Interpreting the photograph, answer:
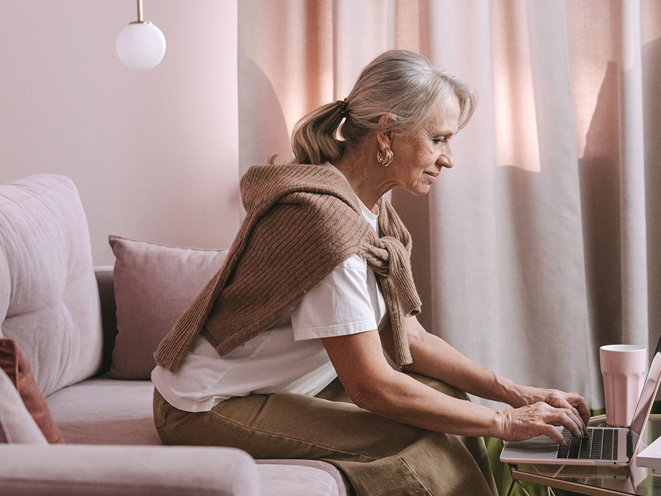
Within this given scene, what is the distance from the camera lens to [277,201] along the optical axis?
55.4 inches

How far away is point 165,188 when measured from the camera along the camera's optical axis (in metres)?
2.73

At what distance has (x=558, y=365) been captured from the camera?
2379 mm

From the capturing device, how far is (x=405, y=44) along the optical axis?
2483 millimetres

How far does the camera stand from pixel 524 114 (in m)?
2.44

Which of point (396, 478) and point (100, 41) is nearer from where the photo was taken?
point (396, 478)

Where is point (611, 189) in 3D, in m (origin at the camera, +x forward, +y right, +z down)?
(2.43, 0.79, -0.17)

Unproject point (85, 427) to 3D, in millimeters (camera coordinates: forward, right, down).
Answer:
(1615, -477, 348)

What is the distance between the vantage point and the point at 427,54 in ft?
8.01

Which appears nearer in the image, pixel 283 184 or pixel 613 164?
pixel 283 184

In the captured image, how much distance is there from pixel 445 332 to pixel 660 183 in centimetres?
70

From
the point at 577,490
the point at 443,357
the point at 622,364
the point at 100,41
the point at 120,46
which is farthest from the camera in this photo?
the point at 100,41

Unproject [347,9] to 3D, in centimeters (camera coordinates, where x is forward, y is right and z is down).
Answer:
(240, 5, -68)

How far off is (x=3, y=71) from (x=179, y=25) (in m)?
0.60

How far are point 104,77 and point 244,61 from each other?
0.53 metres

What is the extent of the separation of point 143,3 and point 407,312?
64.0 inches

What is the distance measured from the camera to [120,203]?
108 inches

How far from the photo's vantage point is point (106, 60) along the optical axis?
8.85 ft

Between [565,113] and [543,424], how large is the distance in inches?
48.3

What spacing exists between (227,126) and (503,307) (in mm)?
1042

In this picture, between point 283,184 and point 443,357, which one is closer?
point 283,184

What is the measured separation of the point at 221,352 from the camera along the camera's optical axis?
145cm

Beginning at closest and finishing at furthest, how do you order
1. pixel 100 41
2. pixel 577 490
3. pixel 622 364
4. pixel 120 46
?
pixel 577 490, pixel 622 364, pixel 120 46, pixel 100 41
